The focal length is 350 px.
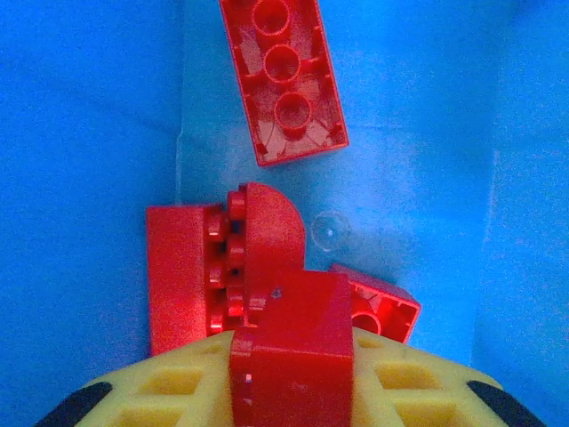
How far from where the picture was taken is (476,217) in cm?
13.9

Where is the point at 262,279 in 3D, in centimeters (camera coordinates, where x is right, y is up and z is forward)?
(-0.7, -2.1, 11.2)

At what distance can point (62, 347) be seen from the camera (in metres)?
0.076

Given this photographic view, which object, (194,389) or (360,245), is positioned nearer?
(194,389)

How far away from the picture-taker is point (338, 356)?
0.200 feet

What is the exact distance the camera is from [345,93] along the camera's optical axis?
136 mm

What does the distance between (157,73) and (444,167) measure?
0.112 m

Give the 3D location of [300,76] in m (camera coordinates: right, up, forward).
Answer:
(0.005, 0.048, 0.121)

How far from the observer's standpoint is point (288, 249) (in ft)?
0.365

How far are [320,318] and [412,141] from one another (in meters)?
0.093

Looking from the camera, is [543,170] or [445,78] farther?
[445,78]

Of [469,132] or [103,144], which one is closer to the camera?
[103,144]

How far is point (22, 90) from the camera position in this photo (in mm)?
62

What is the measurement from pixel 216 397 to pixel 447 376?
43 millimetres

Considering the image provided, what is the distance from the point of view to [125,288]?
0.333 ft

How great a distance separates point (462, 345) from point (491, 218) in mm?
54

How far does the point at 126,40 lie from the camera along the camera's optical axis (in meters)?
0.096
